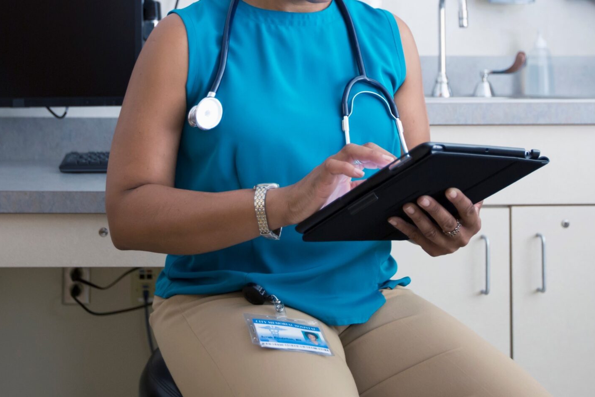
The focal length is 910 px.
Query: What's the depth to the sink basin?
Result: 1.53 meters
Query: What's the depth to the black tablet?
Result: 0.85 meters
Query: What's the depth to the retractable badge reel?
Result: 0.92 meters
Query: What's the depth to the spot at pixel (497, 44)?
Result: 1.96 meters
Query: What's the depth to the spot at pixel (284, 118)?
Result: 1.01 meters
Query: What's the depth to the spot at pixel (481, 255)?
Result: 1.51 meters
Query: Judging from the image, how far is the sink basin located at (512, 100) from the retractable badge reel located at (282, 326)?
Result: 0.79 meters
